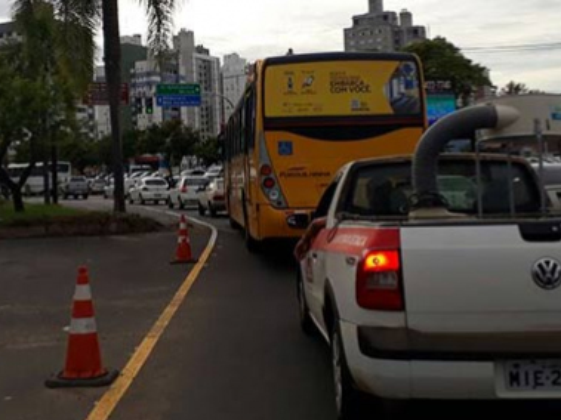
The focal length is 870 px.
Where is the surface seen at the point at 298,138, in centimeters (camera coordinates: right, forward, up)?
(27, 1383, 113)

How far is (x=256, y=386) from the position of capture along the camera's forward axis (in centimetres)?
633

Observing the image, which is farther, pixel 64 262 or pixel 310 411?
pixel 64 262

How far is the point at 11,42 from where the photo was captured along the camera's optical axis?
3219 cm

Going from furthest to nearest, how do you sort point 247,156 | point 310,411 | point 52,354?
point 247,156 > point 52,354 > point 310,411

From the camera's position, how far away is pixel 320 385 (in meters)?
6.35

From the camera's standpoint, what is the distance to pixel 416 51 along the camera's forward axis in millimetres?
53142

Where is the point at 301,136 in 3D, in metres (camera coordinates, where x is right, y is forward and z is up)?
(0.32, 13.84, 1.15)

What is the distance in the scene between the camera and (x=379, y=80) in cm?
1399

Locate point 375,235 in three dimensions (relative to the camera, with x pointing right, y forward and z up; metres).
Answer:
(0.48, 4.50, -0.13)

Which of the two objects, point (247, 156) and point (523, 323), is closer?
point (523, 323)

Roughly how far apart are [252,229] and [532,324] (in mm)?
10896

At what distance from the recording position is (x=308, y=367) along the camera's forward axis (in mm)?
6921

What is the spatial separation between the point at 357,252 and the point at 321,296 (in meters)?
1.55

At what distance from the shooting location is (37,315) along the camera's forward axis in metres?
9.74

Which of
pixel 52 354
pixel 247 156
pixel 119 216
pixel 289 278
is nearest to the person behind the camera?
pixel 52 354

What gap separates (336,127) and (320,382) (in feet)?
26.1

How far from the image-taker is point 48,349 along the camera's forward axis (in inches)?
307

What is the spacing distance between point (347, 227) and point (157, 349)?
307cm

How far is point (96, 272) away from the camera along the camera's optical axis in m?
13.7

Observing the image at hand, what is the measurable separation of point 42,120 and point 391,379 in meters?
22.2

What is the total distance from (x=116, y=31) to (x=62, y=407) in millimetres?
17826
